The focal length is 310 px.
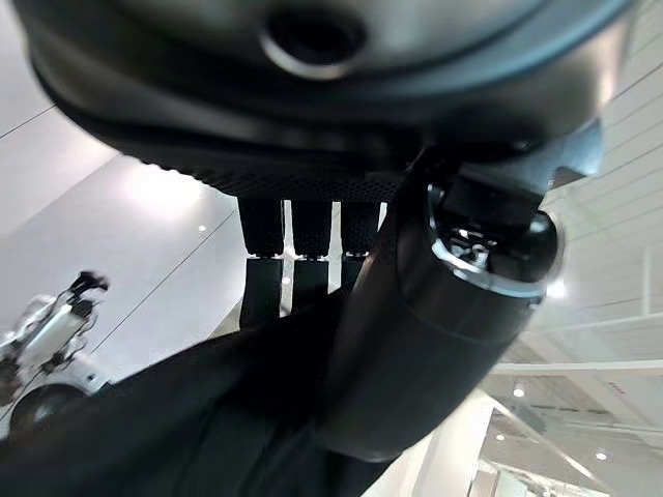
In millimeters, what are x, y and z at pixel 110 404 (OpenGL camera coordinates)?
(-70, -42, -92)

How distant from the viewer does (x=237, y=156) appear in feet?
0.210

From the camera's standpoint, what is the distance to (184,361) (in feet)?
0.334

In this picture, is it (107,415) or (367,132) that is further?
(107,415)

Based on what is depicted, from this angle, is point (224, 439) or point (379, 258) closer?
point (379, 258)

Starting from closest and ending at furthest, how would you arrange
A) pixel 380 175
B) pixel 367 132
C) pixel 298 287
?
pixel 367 132 → pixel 380 175 → pixel 298 287

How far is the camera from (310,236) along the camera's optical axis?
134mm

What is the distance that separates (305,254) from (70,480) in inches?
3.91

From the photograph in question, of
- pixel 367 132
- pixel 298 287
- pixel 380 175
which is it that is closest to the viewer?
pixel 367 132

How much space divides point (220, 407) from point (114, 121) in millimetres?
81

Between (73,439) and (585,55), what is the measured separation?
13.7 centimetres

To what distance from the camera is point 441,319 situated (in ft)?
0.196

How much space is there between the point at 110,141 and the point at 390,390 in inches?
3.32

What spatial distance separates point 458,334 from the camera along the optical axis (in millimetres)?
61

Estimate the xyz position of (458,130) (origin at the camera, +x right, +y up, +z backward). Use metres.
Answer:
(0.020, 0.023, -0.055)

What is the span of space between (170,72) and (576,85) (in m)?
0.065

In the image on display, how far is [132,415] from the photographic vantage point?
89 millimetres

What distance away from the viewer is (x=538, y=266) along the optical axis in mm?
61

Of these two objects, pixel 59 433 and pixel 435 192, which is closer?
pixel 435 192

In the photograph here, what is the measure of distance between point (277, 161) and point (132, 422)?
0.084 m

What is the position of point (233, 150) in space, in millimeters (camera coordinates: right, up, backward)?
(-23, 22, -63)

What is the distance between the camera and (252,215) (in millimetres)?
120

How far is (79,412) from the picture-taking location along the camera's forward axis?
0.300 feet
